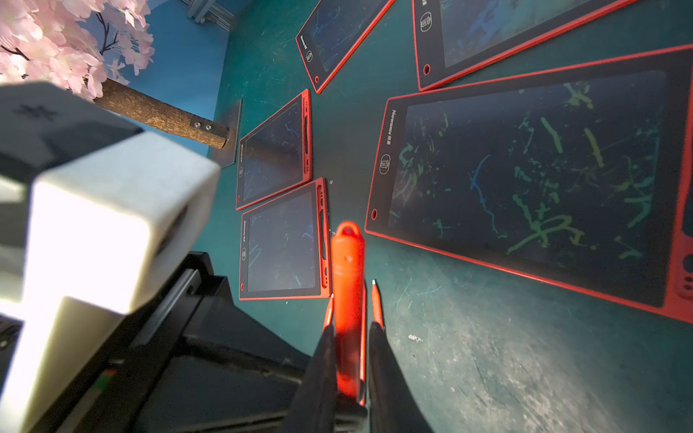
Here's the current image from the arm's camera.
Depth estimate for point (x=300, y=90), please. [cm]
Maybe 40.3 centimeters.
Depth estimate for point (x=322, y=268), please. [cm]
Maybe 30.6 centimeters.
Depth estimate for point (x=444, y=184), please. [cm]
Maybe 22.3 centimeters.
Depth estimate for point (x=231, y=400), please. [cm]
Maybe 8.9 centimeters.
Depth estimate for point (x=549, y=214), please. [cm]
Maybe 17.1 centimeters.
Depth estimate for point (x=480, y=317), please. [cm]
Maybe 19.0 centimeters.
